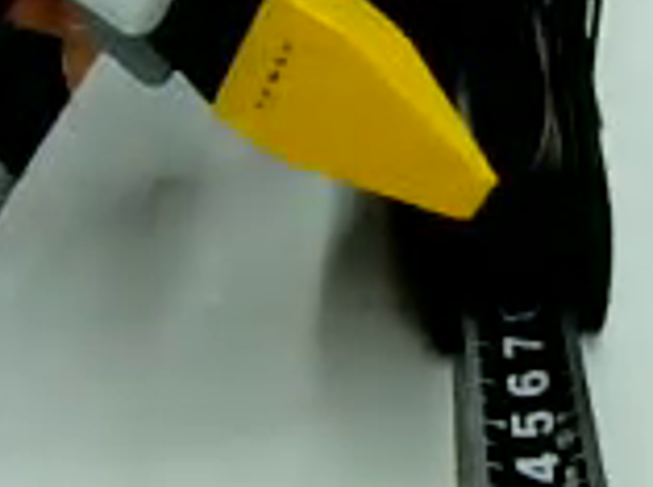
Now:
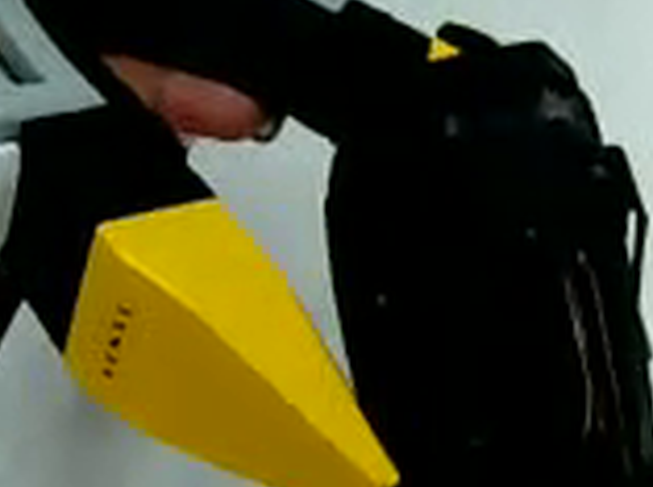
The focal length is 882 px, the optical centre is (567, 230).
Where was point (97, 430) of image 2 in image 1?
[118, 227]
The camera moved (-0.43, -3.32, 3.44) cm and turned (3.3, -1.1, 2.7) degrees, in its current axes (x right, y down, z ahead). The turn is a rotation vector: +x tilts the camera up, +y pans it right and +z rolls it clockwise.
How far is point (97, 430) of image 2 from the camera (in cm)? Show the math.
Match in image 1: (118, 227)
Lens distortion: too large to triangulate
Depth: about 20.2 cm
